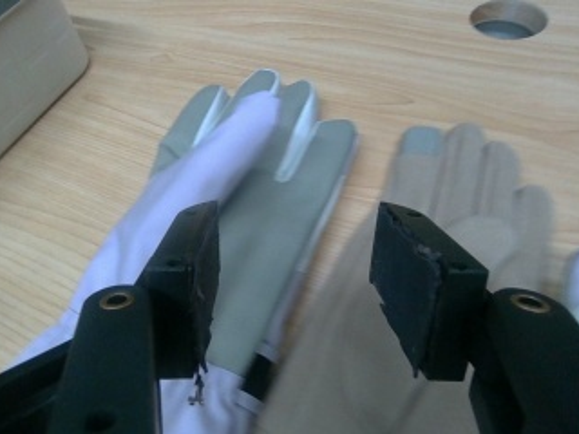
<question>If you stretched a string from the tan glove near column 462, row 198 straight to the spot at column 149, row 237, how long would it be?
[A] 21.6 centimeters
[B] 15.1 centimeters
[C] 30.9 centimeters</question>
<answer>[B]</answer>
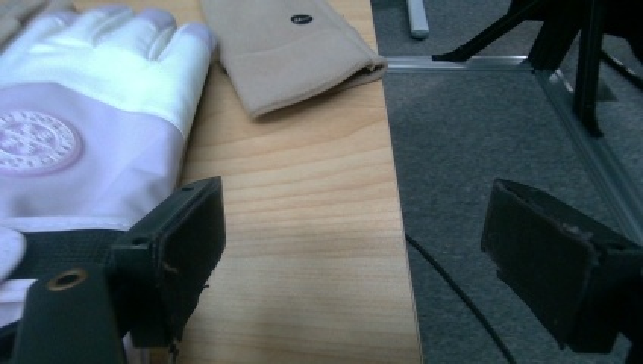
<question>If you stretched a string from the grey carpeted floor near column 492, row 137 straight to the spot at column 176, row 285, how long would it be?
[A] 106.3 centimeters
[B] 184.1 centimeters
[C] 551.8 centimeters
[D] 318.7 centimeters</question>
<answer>[A]</answer>
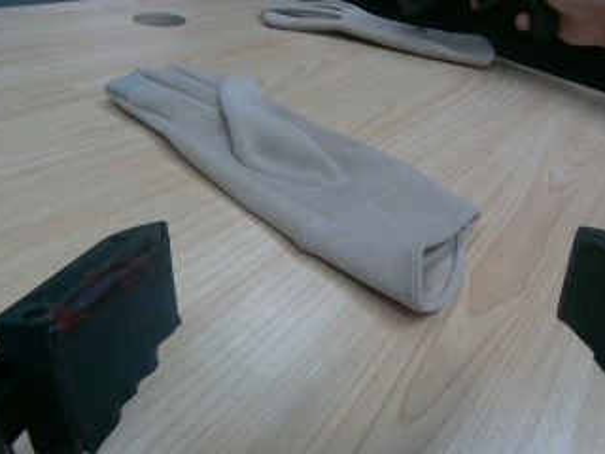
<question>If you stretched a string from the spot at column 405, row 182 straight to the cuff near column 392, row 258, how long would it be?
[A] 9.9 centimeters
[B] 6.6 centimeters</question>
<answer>[B]</answer>
